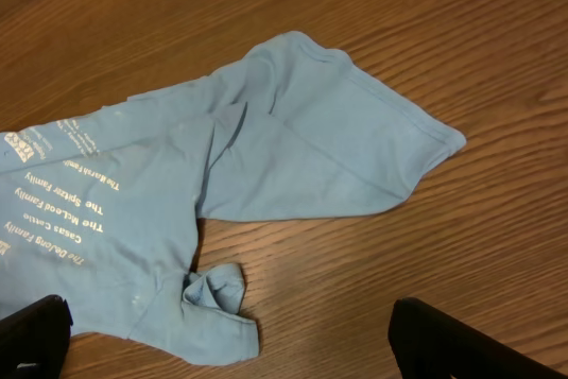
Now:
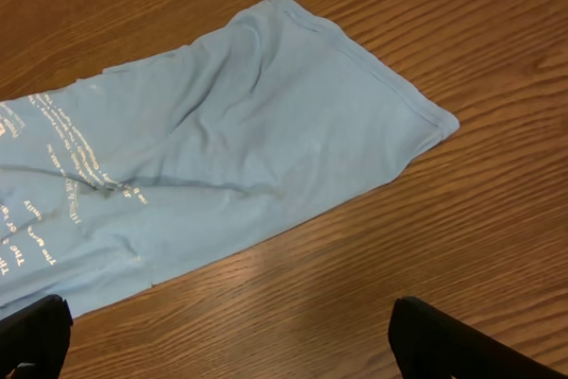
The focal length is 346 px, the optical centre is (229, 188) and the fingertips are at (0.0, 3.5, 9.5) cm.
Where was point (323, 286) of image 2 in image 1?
[334, 308]
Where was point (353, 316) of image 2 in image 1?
[363, 339]
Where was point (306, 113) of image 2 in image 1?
[318, 136]
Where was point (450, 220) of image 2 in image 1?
[458, 245]
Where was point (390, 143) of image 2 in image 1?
[400, 160]
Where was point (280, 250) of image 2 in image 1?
[291, 272]
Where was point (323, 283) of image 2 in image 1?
[334, 306]
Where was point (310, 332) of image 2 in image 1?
[321, 354]
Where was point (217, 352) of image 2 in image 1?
[228, 373]
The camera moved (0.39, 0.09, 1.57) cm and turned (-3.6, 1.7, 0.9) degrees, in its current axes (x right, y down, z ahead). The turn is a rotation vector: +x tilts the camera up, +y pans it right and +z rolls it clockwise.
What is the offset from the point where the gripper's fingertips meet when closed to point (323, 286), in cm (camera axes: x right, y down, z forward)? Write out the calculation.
In image 1: (334, 308)
Lens distortion: small
With the camera's turn undone = (334, 308) rotated by (3.6, -1.7, -0.9) degrees = (323, 282)
Disparity in y = 282 − 286 = -4 px, too small to triangulate
Depth ≈ 28.9 cm
Right of the camera = (x − centre x) × depth / focal length = (323 − 229) × 28.9 / 346 = 7.9 cm
Down from the camera = (y − centre y) × depth / focal length = (286 − 188) × 28.9 / 346 = 8.2 cm
From the fingertips = (right, down, depth) − fingertips = (7.9, 8.2, 28.9) − (0.0, 3.5, 9.5) = (7.9, 4.7, 19.4) cm
Is that point where the fingertips would close? no
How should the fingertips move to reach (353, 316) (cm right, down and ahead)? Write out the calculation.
In image 1: (363, 339)
Lens distortion: small
With the camera's turn undone = (363, 339) rotated by (3.6, -1.7, -0.9) degrees = (350, 310)
Disparity in y = 310 − 316 = -6 px, too small to triangulate
Depth ≈ 28.1 cm
Right of the camera = (x − centre x) × depth / focal length = (353 − 229) × 28.1 / 346 = 10.1 cm
Down from the camera = (y − centre y) × depth / focal length = (316 − 188) × 28.1 / 346 = 10.4 cm
From the fingertips = (right, down, depth) − fingertips = (10.1, 10.4, 28.1) − (0.0, 3.5, 9.5) = (10.1, 6.9, 18.6) cm
Is that point where the fingertips would close? no
